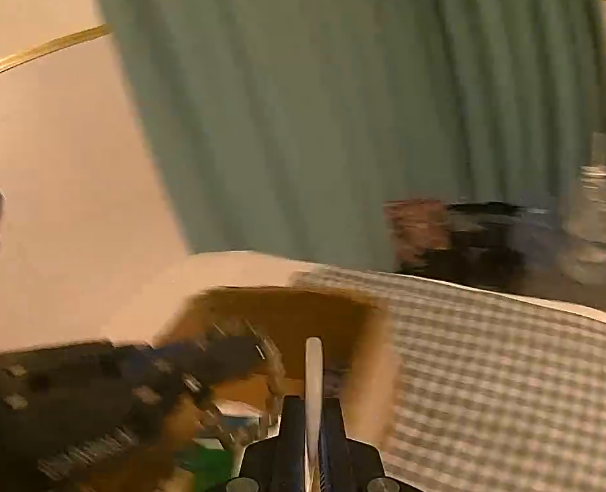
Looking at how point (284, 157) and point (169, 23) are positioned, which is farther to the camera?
point (284, 157)

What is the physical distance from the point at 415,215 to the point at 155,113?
3.818 feet

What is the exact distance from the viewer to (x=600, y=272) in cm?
119.7

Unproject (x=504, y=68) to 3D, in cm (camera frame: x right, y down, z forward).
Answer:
(92.0, -86.2, 159.2)

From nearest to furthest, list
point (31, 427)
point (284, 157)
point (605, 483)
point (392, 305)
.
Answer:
point (31, 427)
point (605, 483)
point (392, 305)
point (284, 157)

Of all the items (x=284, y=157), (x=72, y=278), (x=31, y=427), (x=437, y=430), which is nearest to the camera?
(x=31, y=427)

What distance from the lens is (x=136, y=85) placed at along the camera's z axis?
0.76m

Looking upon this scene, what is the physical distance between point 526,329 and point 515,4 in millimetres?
1706

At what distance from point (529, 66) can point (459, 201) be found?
833 millimetres

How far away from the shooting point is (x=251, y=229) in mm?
1025

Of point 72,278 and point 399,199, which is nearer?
point 72,278

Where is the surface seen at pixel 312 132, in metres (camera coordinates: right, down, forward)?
(0.027, -0.334, 1.156)

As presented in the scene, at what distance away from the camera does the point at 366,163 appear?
138.3cm

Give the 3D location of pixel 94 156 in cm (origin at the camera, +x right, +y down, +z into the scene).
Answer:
(-37.6, -17.3, 65.5)

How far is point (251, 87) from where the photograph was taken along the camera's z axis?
3.202ft

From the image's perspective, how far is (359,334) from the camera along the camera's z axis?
362mm

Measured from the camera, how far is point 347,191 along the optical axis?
1.31 m

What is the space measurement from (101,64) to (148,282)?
0.45 m

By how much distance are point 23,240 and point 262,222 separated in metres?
0.61

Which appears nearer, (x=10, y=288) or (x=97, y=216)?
(x=10, y=288)

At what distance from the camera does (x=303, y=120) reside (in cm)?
112.6

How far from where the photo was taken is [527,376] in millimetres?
369

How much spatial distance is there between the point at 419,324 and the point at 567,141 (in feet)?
5.35
